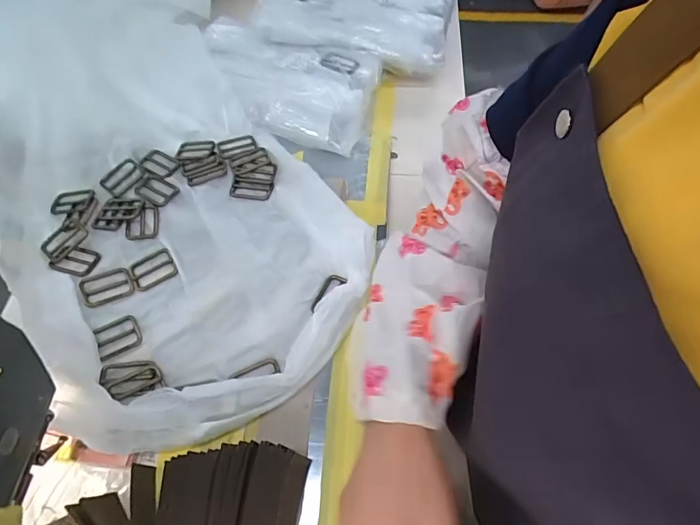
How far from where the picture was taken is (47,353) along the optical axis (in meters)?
0.367

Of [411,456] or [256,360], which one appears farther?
[256,360]

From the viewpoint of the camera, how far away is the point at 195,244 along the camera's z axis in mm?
435

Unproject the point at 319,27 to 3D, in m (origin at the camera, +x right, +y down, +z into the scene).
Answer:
(-0.036, -0.281, 0.530)

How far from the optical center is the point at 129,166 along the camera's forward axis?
1.563 feet

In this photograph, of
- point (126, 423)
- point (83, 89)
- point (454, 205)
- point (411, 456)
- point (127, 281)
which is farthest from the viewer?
point (83, 89)

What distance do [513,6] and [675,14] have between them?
2.372m

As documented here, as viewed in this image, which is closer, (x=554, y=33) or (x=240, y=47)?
(x=240, y=47)

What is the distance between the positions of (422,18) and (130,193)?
400 mm

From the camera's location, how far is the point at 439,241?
305 millimetres

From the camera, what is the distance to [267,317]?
0.403m

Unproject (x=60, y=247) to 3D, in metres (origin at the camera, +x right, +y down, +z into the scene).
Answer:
(-0.284, -0.015, 0.435)

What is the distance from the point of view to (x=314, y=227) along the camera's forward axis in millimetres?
440

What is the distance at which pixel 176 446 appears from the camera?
34.5 centimetres

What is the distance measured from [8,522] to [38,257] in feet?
0.796

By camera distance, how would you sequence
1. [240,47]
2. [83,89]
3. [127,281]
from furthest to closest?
[240,47] → [83,89] → [127,281]

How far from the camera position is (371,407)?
0.265m

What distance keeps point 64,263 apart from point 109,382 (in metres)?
0.137

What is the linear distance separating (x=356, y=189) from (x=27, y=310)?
0.323 metres

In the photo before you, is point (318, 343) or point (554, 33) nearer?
point (318, 343)

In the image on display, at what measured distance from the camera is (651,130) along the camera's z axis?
166mm

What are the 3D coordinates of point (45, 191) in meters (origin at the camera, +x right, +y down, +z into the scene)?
(-0.318, -0.075, 0.463)

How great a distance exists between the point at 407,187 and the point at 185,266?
252 mm
